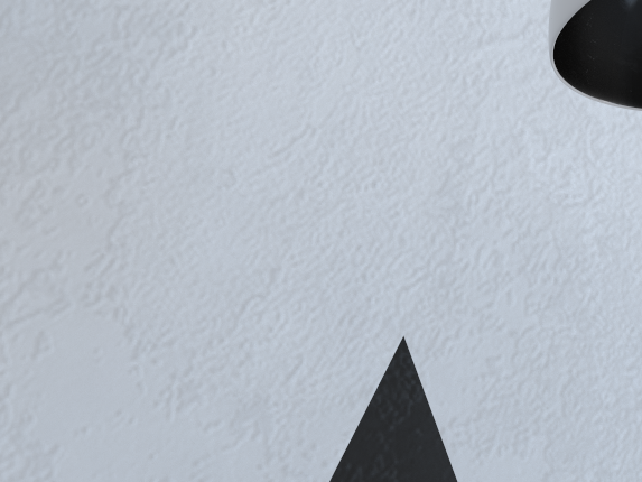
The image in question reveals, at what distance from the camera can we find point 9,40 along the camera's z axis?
23.2 inches

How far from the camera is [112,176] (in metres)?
0.59

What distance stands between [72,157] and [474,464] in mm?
308

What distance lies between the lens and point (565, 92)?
70cm

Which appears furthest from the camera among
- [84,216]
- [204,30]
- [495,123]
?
[495,123]

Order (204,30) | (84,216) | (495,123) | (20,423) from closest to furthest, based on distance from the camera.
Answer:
(20,423), (84,216), (204,30), (495,123)

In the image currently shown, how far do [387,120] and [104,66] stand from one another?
0.18m

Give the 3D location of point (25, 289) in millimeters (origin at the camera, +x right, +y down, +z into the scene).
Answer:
(-165, 28, 561)

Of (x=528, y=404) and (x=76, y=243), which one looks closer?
(x=76, y=243)

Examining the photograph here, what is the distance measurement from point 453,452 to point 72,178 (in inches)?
11.2

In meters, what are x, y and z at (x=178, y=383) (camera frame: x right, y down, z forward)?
(-0.08, 0.08, 0.57)

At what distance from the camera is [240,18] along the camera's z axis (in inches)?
25.0

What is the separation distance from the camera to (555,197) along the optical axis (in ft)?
2.22

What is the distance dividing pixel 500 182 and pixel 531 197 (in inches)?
1.0

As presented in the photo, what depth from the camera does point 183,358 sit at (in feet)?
1.90

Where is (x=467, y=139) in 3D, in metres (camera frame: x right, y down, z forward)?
(0.10, -0.07, 0.67)

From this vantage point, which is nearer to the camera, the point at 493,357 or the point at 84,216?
the point at 84,216

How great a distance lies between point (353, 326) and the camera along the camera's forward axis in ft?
2.01

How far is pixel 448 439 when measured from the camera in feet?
2.02

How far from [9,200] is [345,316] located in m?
0.21

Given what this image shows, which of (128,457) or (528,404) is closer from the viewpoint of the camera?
(128,457)

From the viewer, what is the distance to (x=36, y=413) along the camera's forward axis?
548mm

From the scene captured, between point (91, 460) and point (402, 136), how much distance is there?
11.1 inches
